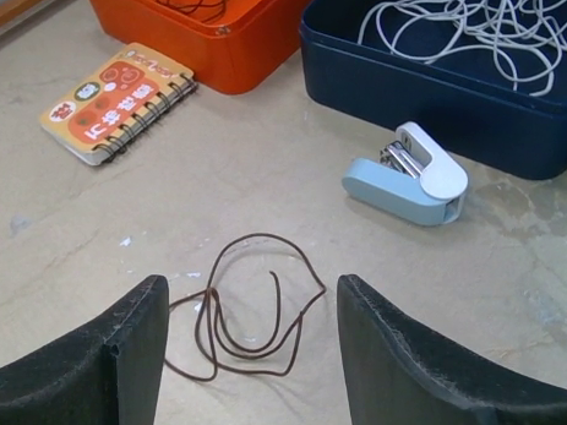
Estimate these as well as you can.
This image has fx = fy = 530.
Tell the distance of the fingers tips to the stapler near (x=414, y=185).
=> 7.1in
Tell the distance of the fingers tips to the small notebook near (x=97, y=118).
=> 11.4in
Tell the distance of the fingers tips to the orange tray near (x=234, y=47).
=> 10.1in
